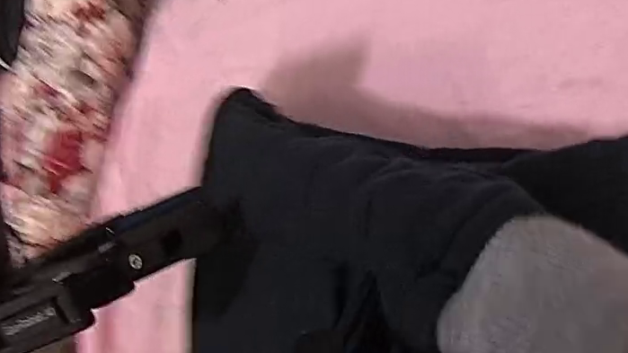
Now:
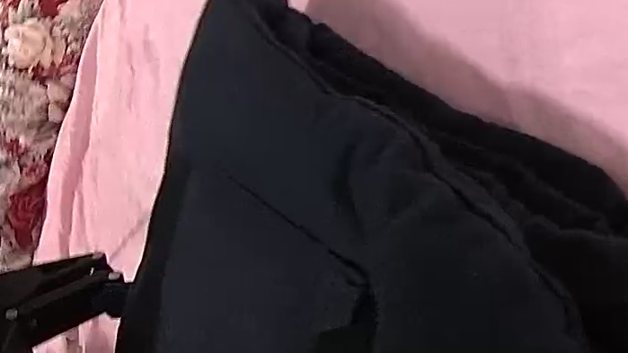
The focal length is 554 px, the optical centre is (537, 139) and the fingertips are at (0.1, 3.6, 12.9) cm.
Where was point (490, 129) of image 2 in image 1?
[456, 149]
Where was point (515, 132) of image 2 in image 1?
[478, 148]
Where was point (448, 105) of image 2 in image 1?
[422, 147]
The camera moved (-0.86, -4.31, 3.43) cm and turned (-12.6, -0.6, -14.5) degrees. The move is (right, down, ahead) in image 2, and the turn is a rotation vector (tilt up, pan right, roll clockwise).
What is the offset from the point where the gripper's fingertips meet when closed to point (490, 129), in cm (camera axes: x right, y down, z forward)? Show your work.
In image 1: (456, 149)
Lens distortion: small
With the camera's turn undone = (456, 149) rotated by (12.6, 0.6, 14.5) degrees = (476, 6)
Parallax in y = 6 - 129 = -123 px
Pixels from centre = 6 - 139 = -133 px
Depth = (focal length * move down - pixels from centre * move ahead) / parallax = (554 * (-4.31) - (-133) * 3.43) / (-123) = (-2387.74 - (-456.19)) / (-123) = -1931.55 / (-123) = 15.7 cm
Right of the camera = (x - centre x) * depth / focal length = (490 - 537) * 15.7 / 554 = -1.3 cm
Down from the camera = (y - centre y) * depth / focal length = (129 - 139) * 15.7 / 554 = -0.3 cm
From the fingertips = (right, down, depth) - fingertips = (-1.3, -0.3, 15.7) - (0.1, 3.6, 12.9) = (-1.4, -3.9, 2.8) cm
Between the fingers? no
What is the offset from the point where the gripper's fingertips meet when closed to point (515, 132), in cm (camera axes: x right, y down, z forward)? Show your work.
In image 1: (478, 148)
Lens distortion: small
With the camera's turn undone = (478, 148) rotated by (12.6, 0.6, 14.5) degrees = (498, 11)
Parallax in y = 11 - 132 = -121 px
Pixels from centre = 11 - 139 = -128 px
Depth = (focal length * move down - pixels from centre * move ahead) / parallax = (554 * (-4.31) - (-128) * 3.43) / (-121) = (-2387.74 - (-439.04)) / (-121) = -1948.7 / (-121) = 16.1 cm
Right of the camera = (x - centre x) * depth / focal length = (515 - 537) * 16.1 / 554 = -0.6 cm
Down from the camera = (y - centre y) * depth / focal length = (132 - 139) * 16.1 / 554 = -0.2 cm
From the fingertips = (right, down, depth) - fingertips = (-0.6, -0.2, 16.1) - (0.1, 3.6, 12.9) = (-0.7, -3.8, 3.2) cm
Between the fingers? no
